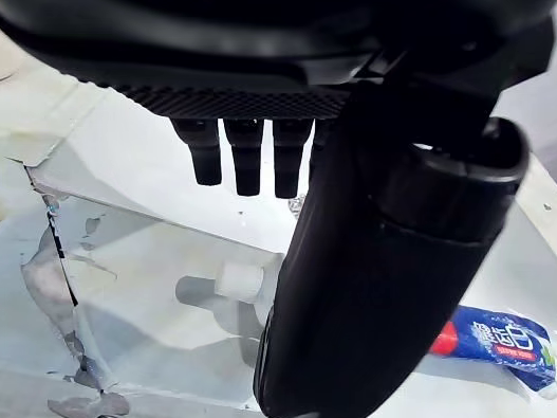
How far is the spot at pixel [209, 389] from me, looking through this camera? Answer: Maybe 0.134 m.
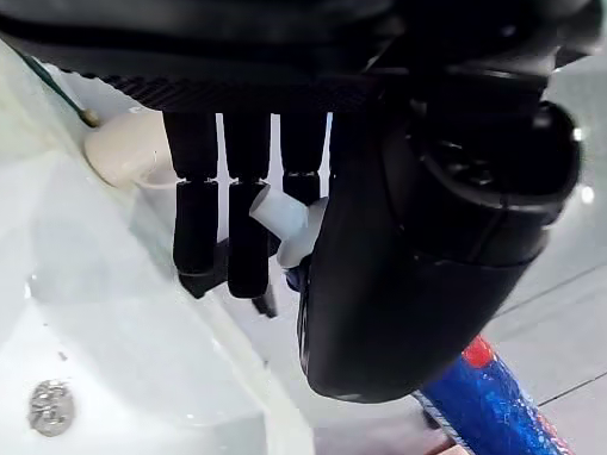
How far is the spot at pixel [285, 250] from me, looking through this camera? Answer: Maybe 0.109 m.
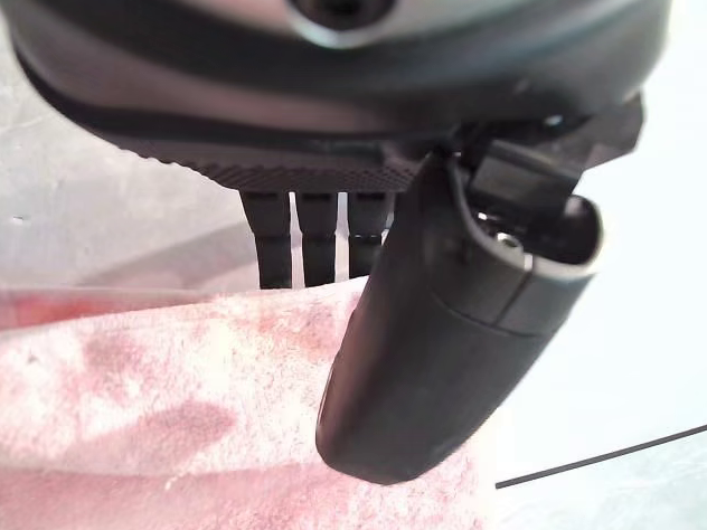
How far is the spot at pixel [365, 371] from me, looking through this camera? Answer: Maybe 0.076 m.
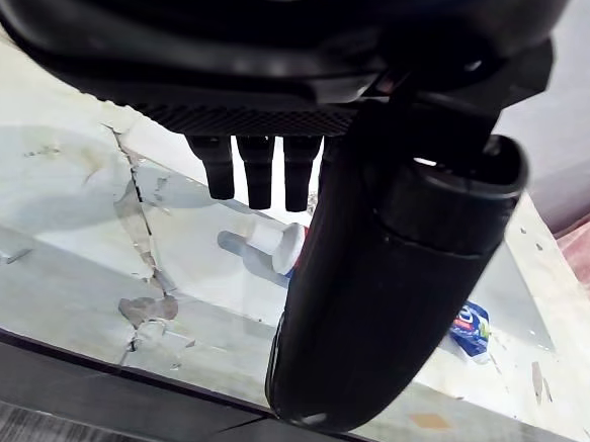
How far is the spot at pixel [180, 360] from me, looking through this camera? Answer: Maybe 0.224 m.
